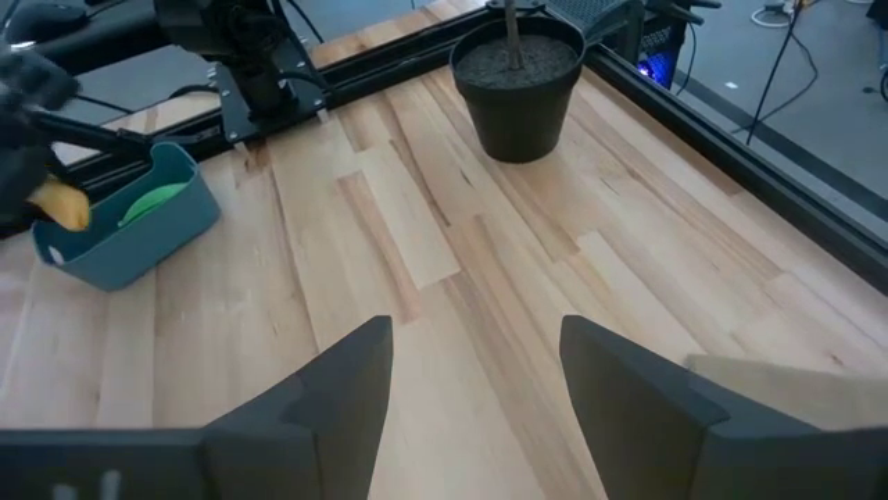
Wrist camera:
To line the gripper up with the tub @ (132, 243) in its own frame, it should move 29.2 cm left and 7.9 cm down.
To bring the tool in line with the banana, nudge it left.
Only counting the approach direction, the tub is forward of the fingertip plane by 28.8 cm.
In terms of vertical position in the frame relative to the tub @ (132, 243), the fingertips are further down.
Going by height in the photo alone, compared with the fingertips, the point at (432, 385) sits lower.
